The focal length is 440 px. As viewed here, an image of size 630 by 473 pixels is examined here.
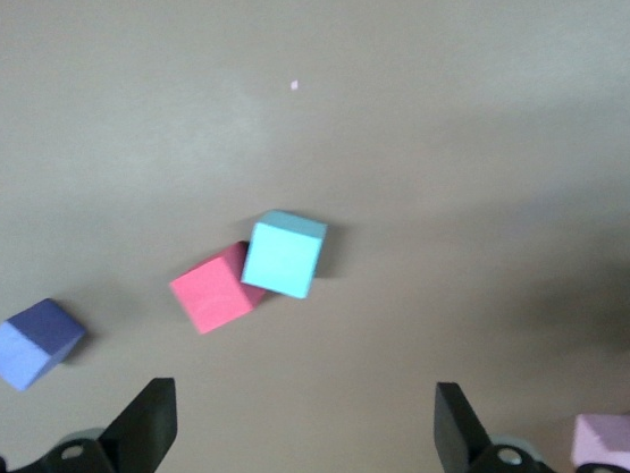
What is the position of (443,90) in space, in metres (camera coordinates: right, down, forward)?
(0.120, -0.136, 0.404)

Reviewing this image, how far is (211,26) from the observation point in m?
0.417

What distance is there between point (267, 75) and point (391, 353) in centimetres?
31.3

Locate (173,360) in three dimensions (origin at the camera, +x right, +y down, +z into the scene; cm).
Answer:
(-16.3, 14.2, 51.1)

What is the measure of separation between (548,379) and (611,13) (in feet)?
1.184

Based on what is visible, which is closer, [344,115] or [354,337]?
[344,115]

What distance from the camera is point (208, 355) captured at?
503 mm

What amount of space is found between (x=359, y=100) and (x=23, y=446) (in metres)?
0.590

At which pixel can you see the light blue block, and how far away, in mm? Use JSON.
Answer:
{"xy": [286, 254], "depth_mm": 397}

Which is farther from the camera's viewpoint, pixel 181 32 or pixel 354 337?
pixel 354 337

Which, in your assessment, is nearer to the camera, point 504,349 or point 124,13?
point 124,13

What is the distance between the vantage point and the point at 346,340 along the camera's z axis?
47.7 cm

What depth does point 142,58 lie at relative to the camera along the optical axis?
0.432 meters

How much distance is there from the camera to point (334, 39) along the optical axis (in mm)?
406

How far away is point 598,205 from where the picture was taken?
16.18 inches

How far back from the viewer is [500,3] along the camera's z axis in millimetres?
381

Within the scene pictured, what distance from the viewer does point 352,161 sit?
430 mm

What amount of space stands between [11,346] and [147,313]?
132mm
